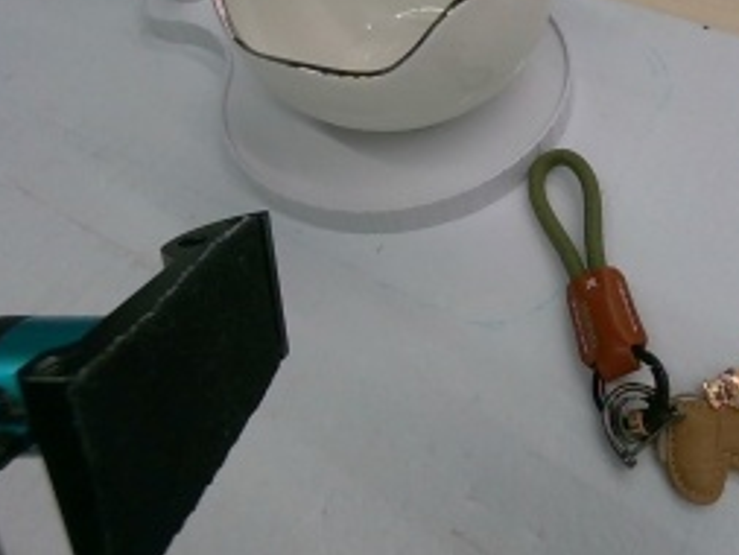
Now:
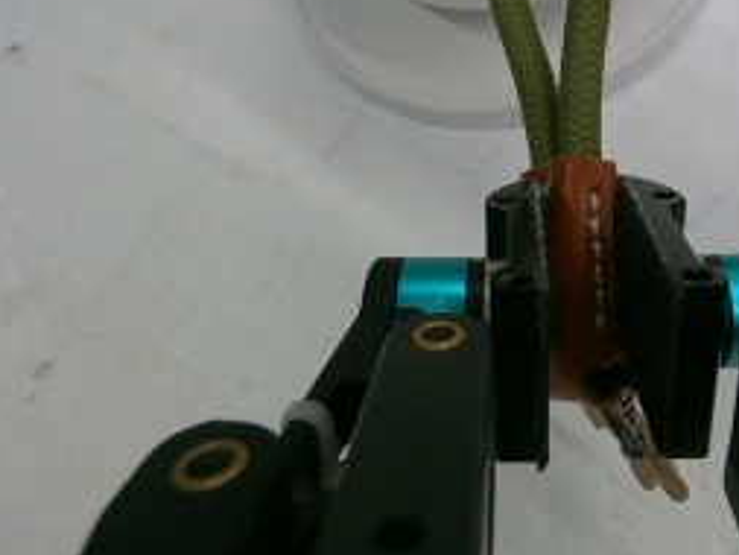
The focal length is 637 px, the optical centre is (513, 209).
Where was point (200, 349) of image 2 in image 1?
hidden
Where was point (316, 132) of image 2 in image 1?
hidden
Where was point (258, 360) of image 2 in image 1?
hidden
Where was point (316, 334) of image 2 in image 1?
hidden
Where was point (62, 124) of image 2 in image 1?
out of view
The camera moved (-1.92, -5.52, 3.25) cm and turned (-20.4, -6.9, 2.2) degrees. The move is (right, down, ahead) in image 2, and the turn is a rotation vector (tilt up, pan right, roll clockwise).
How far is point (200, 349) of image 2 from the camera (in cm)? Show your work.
Same point in image 1: hidden, so can't triangulate
Depth: about 22.5 cm
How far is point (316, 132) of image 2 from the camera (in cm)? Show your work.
Same point in image 1: hidden, so can't triangulate
Depth: about 24.1 cm
